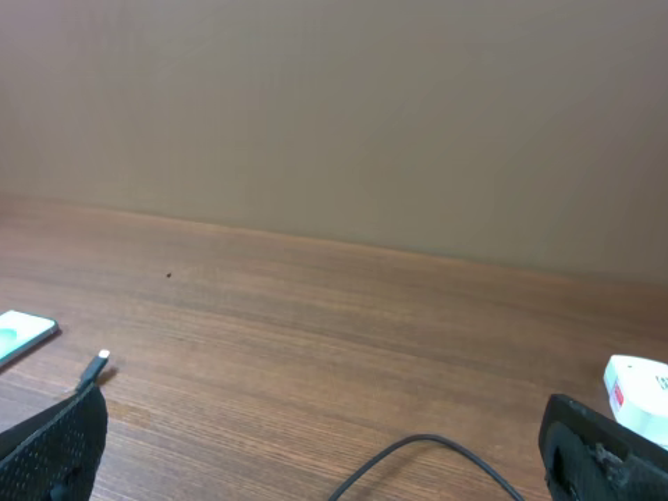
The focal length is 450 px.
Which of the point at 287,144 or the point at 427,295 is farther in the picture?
the point at 287,144

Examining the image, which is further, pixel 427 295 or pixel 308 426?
pixel 427 295

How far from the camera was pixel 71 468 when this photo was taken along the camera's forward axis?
0.081 meters

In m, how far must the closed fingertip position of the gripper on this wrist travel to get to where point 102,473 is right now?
0.273

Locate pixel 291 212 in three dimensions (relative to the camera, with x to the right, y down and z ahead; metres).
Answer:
(-0.062, -0.056, 0.659)

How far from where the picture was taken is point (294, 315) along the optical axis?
474mm

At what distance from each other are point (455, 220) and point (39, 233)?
59.8 centimetres

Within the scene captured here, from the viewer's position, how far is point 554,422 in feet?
0.299

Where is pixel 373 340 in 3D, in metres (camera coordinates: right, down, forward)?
(0.038, 0.086, 0.437)

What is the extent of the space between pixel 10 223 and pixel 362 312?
0.581 meters

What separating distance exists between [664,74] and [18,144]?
3.055 feet

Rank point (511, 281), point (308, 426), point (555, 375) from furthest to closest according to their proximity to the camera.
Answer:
point (511, 281) → point (555, 375) → point (308, 426)

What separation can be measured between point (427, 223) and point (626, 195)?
0.230m

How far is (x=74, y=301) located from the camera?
484 mm

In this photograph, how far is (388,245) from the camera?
63.5 centimetres

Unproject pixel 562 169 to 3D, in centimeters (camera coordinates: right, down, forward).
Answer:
(26.9, -9.6, 53.3)

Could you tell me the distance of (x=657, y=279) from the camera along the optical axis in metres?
0.551

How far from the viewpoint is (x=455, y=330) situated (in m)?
0.456

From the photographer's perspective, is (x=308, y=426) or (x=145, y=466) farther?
(x=308, y=426)

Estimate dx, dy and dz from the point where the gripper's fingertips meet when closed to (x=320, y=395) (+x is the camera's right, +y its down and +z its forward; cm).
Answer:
(-0.8, 8.3, 27.2)

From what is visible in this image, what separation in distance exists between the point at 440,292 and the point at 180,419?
31.5cm

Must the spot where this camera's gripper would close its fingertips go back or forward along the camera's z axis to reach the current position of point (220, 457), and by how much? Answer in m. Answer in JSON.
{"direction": "forward", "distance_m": 0.213}

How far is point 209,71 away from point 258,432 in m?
0.483

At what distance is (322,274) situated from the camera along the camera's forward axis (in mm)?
559

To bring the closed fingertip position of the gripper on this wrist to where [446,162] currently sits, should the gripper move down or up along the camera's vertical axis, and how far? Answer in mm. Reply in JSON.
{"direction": "up", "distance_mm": 145}

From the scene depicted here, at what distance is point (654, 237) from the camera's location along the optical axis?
1.752ft

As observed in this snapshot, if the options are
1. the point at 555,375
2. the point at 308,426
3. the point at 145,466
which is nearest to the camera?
the point at 145,466
